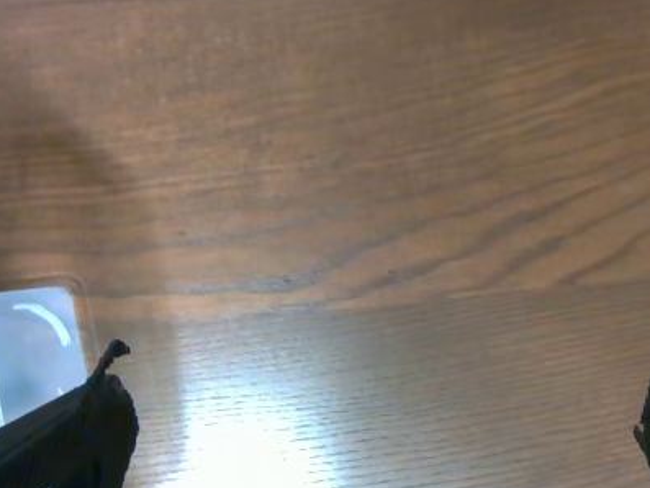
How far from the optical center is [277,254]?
32.3cm

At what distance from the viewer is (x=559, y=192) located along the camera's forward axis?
302 mm

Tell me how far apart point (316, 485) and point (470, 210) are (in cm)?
19.0

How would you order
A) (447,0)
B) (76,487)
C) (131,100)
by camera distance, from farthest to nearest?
(131,100)
(447,0)
(76,487)

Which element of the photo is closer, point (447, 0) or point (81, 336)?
point (447, 0)

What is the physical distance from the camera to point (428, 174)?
1.018 ft

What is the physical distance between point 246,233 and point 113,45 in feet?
0.450

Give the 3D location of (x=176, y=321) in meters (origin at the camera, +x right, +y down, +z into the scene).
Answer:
(-0.088, 0.046, 0.332)

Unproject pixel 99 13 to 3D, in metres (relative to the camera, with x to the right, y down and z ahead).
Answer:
(-0.133, -0.137, 0.326)

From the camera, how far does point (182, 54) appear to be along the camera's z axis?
0.322 m

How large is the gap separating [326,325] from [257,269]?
0.173 feet

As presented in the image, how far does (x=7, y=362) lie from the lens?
0.343 metres

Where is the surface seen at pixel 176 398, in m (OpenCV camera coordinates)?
(-0.088, 0.093, 0.334)

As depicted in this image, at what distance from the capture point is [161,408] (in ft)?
1.101

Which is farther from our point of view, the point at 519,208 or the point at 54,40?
the point at 54,40

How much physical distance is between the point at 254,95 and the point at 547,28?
179 millimetres

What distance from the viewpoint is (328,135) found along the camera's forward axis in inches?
12.42

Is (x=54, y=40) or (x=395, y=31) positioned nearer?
(x=395, y=31)

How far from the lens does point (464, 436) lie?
1.038 ft

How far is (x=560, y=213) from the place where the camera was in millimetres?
303

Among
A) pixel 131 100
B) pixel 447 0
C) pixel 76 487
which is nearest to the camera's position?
pixel 76 487

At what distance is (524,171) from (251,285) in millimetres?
177

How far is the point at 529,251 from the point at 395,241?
8.0cm
